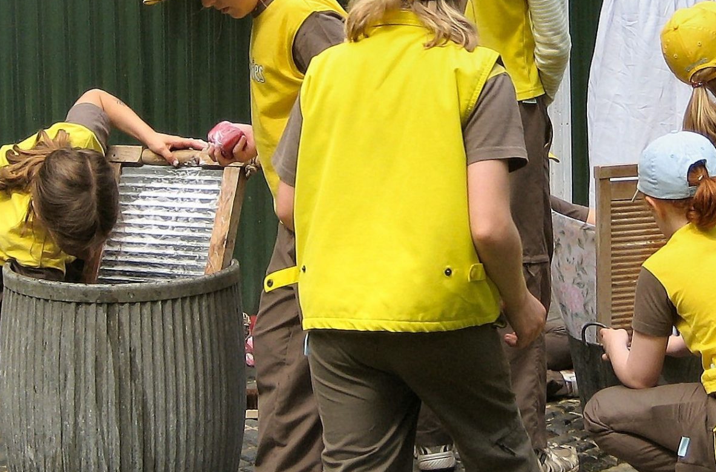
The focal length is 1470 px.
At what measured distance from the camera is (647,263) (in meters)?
3.89

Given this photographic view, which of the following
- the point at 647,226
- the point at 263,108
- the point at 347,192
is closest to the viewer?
the point at 347,192

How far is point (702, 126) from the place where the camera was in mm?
4289

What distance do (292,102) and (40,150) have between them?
898mm

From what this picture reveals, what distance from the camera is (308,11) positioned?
12.2 feet

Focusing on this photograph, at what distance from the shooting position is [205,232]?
14.3ft

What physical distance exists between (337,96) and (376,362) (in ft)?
1.80

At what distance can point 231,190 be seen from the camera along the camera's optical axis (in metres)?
4.31

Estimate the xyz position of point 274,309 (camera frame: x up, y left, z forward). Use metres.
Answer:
(-0.20, 0.23, 4.00)

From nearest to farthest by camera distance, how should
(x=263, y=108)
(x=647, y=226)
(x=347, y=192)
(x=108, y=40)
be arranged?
(x=347, y=192) → (x=263, y=108) → (x=647, y=226) → (x=108, y=40)

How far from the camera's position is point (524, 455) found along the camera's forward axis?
3143 mm

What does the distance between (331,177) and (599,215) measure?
6.04 ft

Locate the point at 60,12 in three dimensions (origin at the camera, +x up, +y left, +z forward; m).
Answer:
(0.84, 1.12, 5.58)

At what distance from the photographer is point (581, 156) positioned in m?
7.18

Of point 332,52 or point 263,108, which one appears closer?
point 332,52

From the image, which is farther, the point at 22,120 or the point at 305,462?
the point at 22,120

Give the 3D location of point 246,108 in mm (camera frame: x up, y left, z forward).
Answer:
(533, 464, 6146)

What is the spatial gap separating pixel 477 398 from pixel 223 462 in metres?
1.30

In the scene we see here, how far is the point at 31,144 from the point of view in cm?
439

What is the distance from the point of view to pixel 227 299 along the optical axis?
4.07m

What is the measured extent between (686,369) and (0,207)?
7.05 feet

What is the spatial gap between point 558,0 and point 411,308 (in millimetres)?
1762

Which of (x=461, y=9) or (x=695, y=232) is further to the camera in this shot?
(x=695, y=232)
